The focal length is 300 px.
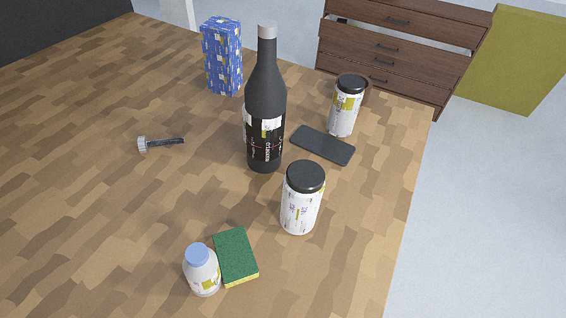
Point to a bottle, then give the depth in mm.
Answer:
(201, 269), 402 mm

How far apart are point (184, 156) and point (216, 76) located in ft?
0.79

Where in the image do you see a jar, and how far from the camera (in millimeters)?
(301, 196), 449 millimeters

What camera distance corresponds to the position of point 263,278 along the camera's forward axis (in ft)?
1.59

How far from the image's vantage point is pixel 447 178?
5.154 feet

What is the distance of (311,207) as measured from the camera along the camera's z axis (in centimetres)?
47.3

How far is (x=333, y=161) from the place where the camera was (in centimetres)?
66.0

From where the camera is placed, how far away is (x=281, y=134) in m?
0.57

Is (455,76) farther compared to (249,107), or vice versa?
(455,76)

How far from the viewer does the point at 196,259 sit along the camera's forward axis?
0.39 m

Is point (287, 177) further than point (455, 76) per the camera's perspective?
No

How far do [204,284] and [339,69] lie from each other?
1.76 meters

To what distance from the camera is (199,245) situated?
405 mm

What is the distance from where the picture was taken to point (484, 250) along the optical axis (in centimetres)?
130.2

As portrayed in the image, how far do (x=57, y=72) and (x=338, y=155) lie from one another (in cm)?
80.6

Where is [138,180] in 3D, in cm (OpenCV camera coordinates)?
(-29.0, 4.4, 59.9)

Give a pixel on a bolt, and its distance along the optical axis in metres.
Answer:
(148, 144), 0.636 metres

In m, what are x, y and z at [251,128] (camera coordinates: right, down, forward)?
(-0.057, -0.056, 0.547)

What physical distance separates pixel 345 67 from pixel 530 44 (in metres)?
1.05

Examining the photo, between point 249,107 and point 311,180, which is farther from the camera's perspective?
point 249,107
